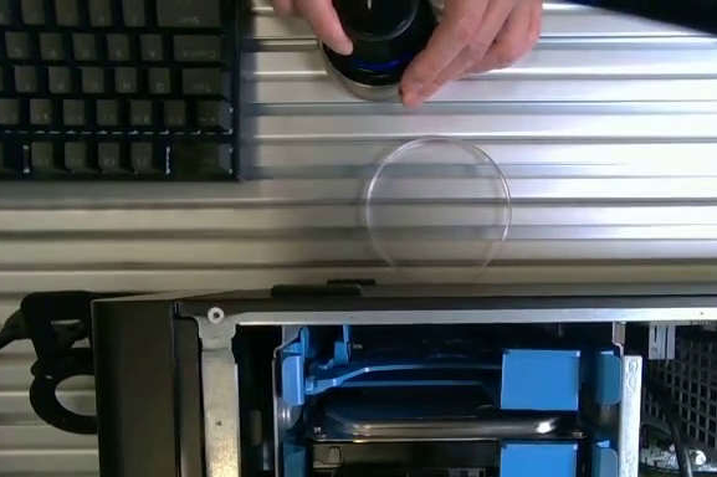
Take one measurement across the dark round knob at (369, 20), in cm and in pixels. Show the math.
Real span ≈ 3.8 cm
Endpoints: (341, 20), (411, 20)
Apparent span = 411 − 341 = 70 px
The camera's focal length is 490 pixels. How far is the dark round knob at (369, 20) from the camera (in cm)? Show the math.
Distance from the camera = focal length × real span ÷ apparent span = 490 × 3.8 ÷ 70 = 26.6 cm
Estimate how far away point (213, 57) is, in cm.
28.0
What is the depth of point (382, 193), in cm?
31.8
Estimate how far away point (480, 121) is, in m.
0.316
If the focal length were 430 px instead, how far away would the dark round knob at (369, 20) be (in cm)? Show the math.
Distance from the camera = focal length × real span ÷ apparent span = 430 × 3.8 ÷ 70 = 23.3 cm
